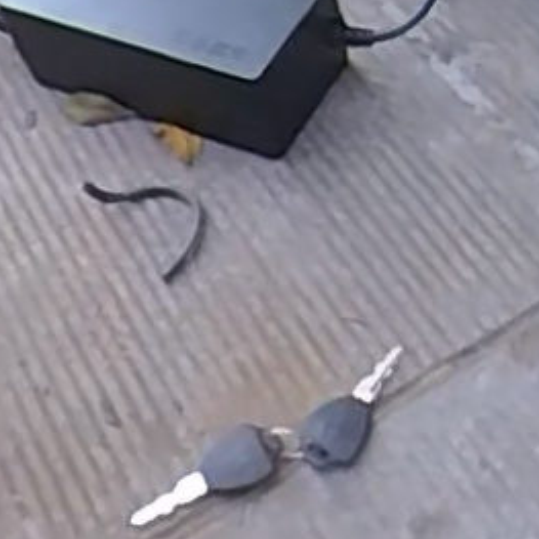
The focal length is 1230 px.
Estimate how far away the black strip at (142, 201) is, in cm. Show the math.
Opposite edges: (85, 181), (175, 283)
Actual size: about 6.3 cm
Size in pixels = sqrt((175 - 85)^2 + (283 - 181)^2) = 136 px
Depth = focal length * actual size / size in pixels = 1230 * 6.3 / 136 = 57.0 cm
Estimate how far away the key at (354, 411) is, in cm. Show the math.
Opposite edges: (296, 440), (402, 357)
Actual size: about 5.5 cm
Size in pixels = sqrt((402 - 296)^2 + (440 - 357)^2) = 135 px
Depth = focal length * actual size / size in pixels = 1230 * 5.5 / 135 = 50.1 cm
